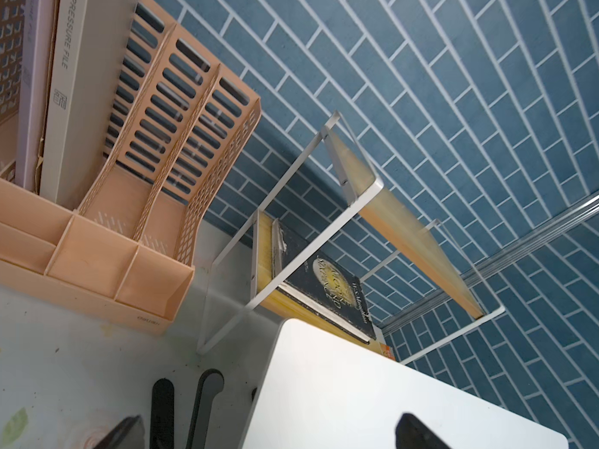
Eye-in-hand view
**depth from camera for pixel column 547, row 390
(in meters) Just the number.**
0.692

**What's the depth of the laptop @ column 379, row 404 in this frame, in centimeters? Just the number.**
17.5

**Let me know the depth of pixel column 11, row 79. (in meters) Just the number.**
0.414

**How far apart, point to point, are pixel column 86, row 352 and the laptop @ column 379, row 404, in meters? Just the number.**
0.345

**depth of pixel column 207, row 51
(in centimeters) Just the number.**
47.6

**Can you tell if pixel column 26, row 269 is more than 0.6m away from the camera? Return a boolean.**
false

